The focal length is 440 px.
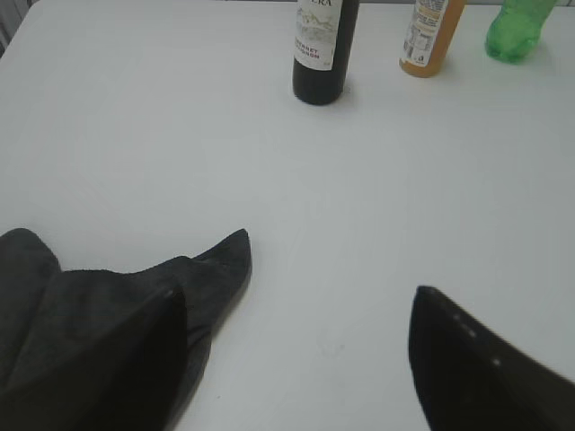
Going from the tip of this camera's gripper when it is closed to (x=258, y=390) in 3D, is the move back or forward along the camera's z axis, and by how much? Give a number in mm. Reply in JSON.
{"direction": "forward", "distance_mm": 162}

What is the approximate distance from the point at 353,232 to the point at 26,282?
0.24 m

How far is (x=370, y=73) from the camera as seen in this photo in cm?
52.0

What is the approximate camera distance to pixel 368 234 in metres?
0.37

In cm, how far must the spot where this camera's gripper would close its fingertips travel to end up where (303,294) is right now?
21.1

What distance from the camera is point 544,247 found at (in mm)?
382

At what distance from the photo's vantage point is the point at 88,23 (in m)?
0.52

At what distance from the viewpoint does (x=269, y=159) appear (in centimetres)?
41.3

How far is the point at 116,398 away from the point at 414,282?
0.30 metres

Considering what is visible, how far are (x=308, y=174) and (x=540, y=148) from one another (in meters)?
0.26

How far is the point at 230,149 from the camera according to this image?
0.42 m

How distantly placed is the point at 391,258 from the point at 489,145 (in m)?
0.20

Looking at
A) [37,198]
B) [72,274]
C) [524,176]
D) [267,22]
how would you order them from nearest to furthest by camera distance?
1. [72,274]
2. [37,198]
3. [524,176]
4. [267,22]

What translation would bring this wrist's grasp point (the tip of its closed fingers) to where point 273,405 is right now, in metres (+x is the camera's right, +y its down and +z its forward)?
(-0.012, 0.094, 0.158)

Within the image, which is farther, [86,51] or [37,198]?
[86,51]

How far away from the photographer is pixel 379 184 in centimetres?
40.9

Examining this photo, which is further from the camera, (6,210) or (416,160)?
(416,160)

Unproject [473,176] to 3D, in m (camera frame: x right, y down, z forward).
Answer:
(0.177, -0.026, 0.429)

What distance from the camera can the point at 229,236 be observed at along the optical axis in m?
0.33

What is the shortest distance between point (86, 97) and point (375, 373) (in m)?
0.37

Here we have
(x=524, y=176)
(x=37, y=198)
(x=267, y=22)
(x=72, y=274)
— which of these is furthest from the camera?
(x=267, y=22)

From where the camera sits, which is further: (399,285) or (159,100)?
(159,100)

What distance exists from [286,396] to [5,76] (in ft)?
1.35

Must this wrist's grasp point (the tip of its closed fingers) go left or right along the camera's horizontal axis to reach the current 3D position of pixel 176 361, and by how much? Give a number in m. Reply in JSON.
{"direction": "left", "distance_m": 0.030}

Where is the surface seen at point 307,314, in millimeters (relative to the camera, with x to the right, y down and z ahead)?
(13, 81, 318)

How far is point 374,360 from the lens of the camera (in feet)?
0.99

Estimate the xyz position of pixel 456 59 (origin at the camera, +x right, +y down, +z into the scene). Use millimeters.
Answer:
(211, -182, 562)
